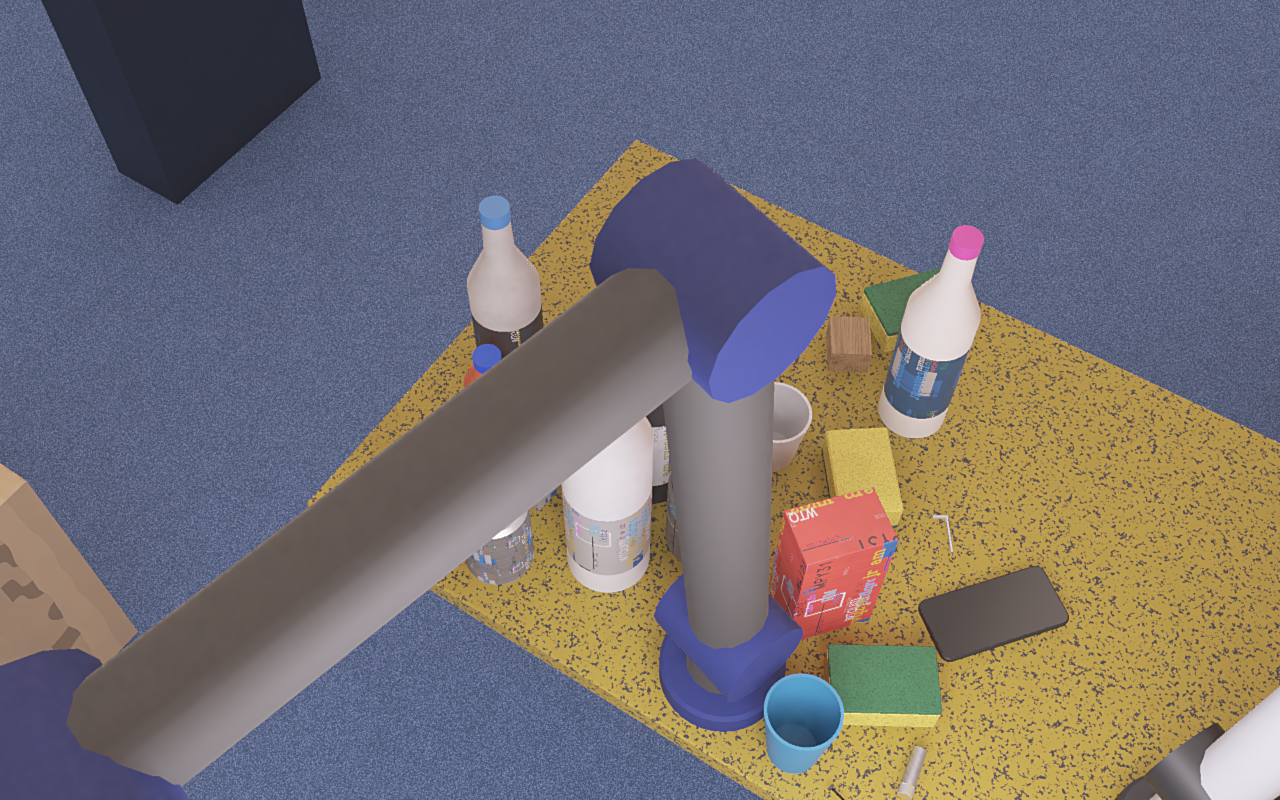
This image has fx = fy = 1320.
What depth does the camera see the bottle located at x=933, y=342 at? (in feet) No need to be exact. about 4 ft
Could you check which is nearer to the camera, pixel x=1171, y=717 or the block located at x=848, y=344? pixel x=1171, y=717
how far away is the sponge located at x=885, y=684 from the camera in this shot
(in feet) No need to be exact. about 4 ft
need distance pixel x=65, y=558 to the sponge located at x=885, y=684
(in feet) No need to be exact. about 4 ft
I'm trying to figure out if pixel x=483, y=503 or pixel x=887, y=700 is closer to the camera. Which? pixel x=483, y=503
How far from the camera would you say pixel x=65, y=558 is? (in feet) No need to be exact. about 6 ft
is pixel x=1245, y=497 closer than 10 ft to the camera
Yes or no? yes
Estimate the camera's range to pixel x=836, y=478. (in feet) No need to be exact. about 5 ft
